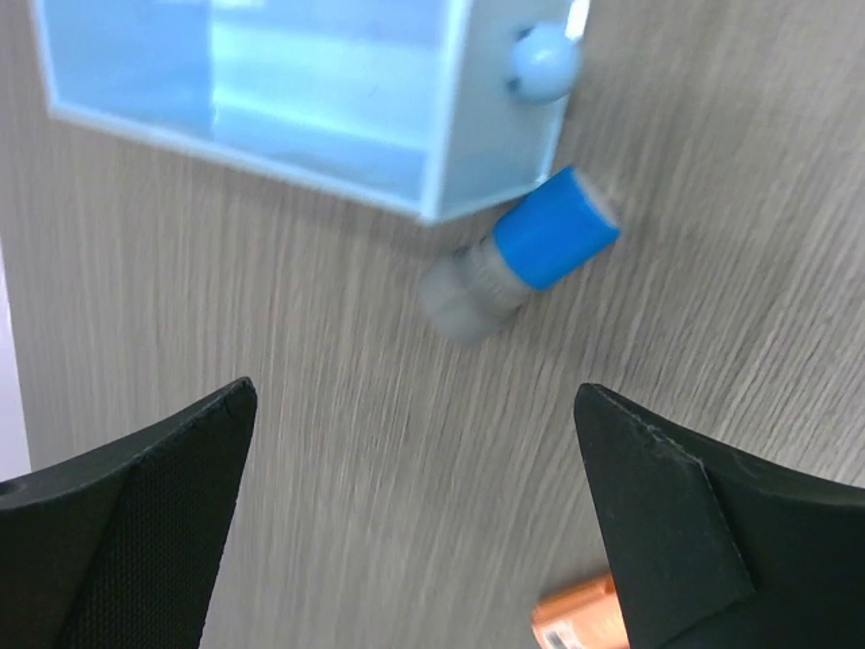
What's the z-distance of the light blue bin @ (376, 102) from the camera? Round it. 8 inches.
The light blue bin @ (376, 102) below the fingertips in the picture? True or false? False.
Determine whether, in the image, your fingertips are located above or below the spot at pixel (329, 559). Above.
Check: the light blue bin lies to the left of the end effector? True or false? True.
